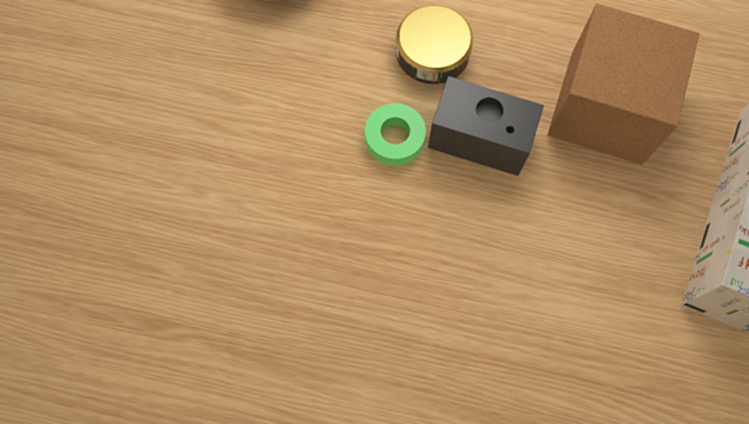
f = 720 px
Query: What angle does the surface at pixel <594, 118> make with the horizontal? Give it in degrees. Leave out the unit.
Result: 90
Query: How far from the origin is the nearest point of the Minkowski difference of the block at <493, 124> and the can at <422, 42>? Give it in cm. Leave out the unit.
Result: 2.2
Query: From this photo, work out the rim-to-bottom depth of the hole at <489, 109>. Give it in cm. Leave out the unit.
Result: 1.4
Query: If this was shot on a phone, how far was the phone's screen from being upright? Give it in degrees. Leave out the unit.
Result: 71
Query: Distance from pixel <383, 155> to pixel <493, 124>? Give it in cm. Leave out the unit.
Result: 11.8
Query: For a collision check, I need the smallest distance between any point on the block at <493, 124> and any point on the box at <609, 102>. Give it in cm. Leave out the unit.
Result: 1.7
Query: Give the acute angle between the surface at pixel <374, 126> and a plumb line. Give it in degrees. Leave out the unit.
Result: 90
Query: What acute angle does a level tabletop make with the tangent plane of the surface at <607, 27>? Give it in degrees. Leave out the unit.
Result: 0
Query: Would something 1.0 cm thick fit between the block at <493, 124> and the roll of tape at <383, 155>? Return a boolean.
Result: False
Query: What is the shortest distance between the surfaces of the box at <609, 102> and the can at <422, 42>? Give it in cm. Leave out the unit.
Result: 10.7
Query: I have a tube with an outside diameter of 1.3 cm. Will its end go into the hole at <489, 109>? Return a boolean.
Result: True
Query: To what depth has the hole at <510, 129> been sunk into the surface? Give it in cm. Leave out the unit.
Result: 1.1
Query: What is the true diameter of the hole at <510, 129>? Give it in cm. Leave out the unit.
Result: 0.9
